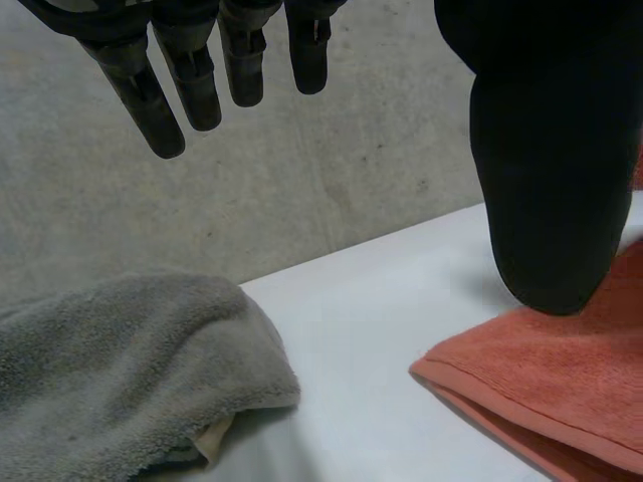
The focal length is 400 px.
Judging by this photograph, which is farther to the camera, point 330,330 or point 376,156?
point 376,156

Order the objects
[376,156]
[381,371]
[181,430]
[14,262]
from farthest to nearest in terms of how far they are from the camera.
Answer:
1. [376,156]
2. [14,262]
3. [381,371]
4. [181,430]

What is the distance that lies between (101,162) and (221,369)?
17.80 inches

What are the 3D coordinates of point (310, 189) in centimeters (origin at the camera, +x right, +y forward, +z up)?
(-2.1, 71.2, 9.9)

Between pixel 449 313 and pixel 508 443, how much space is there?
177mm

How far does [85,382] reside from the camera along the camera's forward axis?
286 millimetres

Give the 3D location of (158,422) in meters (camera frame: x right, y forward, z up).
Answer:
(-0.111, 0.264, -0.120)

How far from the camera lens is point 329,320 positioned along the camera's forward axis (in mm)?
451

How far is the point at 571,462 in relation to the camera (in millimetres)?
202

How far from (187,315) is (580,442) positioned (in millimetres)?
272

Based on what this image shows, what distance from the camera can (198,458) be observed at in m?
0.276

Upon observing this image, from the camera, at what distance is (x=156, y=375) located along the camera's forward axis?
289 millimetres

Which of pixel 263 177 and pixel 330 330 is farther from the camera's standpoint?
pixel 263 177

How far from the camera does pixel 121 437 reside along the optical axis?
25.3 cm

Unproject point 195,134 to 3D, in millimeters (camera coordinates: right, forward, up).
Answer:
(-205, 634, 178)

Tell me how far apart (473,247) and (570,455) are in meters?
0.389

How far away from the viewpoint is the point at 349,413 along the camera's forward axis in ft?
0.948

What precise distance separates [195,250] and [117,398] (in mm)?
409

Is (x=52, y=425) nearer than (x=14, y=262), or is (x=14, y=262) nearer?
(x=52, y=425)

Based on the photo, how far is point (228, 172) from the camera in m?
0.661

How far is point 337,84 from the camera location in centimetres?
69.6

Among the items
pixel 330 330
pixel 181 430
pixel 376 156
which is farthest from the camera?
pixel 376 156

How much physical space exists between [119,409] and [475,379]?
9.65 inches
